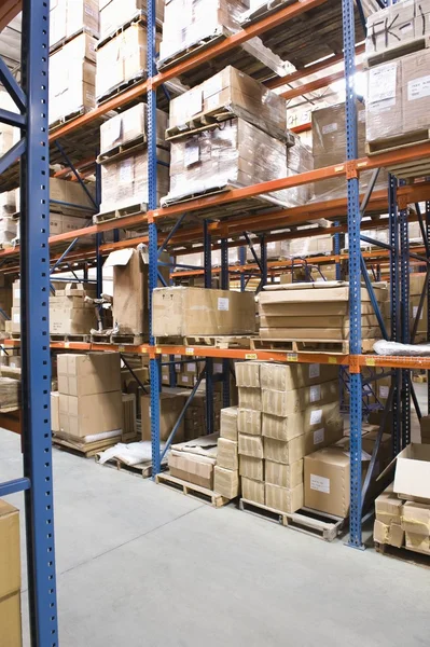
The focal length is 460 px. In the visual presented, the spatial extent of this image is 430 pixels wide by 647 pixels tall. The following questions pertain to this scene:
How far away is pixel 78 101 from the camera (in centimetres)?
671

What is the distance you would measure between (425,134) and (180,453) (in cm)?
406

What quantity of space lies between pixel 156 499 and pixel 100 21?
6.43m

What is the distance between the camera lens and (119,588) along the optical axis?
3367 mm

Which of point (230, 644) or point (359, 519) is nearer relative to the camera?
point (230, 644)

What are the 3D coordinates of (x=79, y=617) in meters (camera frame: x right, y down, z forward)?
(-0.90, 1.95, 3.04)

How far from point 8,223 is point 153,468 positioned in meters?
5.78

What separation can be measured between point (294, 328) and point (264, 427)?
1012mm

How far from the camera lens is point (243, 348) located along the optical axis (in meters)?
5.23

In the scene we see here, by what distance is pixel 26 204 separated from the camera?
1.76m

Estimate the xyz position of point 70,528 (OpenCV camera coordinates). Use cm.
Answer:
(-137, 195, 435)

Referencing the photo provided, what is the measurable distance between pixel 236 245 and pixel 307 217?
254 centimetres

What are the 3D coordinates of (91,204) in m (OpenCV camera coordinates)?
(-2.19, -2.10, 8.08)

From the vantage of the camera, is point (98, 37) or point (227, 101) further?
point (98, 37)

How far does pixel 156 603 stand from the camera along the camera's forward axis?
3180 mm

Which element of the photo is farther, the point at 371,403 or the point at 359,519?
the point at 371,403

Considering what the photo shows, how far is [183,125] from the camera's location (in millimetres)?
5090

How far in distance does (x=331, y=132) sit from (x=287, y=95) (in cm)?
131

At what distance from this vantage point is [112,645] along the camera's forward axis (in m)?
2.77

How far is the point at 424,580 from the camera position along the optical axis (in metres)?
3.42

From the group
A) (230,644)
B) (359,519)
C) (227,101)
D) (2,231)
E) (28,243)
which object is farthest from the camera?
(2,231)

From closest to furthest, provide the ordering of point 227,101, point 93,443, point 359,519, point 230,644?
point 230,644, point 359,519, point 227,101, point 93,443

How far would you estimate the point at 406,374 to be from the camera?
4914mm
